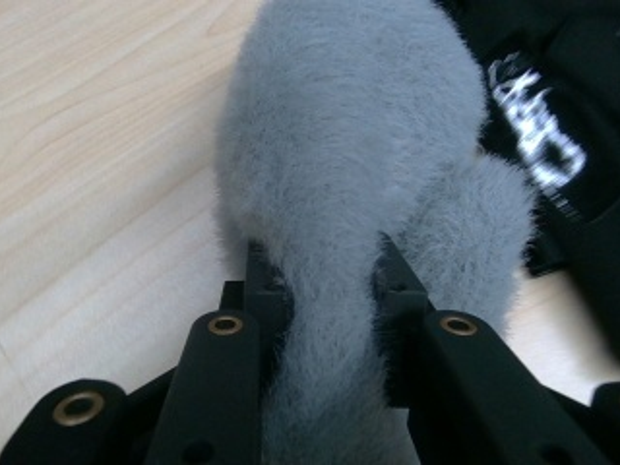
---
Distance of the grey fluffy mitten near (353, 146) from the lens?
92 mm
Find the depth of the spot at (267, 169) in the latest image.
93 mm
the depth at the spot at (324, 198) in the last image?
90 mm
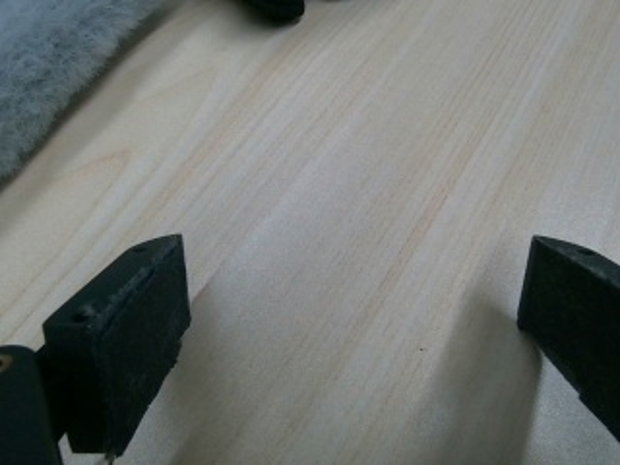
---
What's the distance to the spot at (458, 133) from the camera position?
132 mm
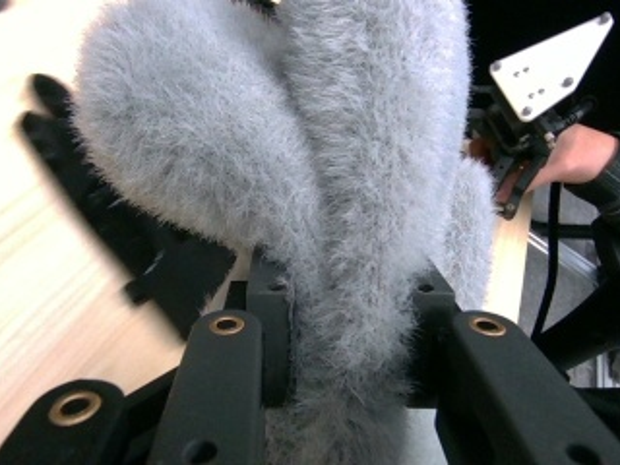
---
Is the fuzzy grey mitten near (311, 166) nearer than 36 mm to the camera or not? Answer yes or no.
No
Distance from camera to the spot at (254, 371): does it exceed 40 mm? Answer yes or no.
Yes
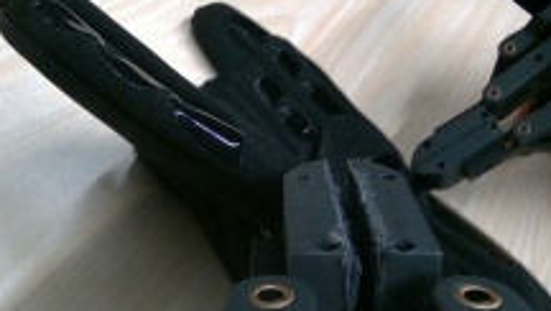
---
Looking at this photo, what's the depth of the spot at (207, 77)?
241 mm
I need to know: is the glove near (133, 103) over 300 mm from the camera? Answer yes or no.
No
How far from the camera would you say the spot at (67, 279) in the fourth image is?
164 mm
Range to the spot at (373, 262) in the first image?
92 mm
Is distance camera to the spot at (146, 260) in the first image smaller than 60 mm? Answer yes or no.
No
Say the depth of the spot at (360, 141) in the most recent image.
220 mm
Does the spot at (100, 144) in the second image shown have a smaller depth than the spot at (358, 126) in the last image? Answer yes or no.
Yes
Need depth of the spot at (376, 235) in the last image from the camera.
80 mm
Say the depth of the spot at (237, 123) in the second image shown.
134 mm
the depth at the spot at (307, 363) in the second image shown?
100 mm
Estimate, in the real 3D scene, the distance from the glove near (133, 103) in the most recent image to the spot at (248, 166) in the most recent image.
30 mm
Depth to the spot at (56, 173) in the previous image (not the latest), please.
263 mm
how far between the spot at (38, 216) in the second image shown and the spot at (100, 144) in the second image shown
28 mm
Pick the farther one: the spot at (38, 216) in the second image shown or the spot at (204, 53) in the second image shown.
The spot at (204, 53) in the second image shown
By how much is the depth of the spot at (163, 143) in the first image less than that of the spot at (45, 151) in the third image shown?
117 mm
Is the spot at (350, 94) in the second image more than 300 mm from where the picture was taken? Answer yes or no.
No
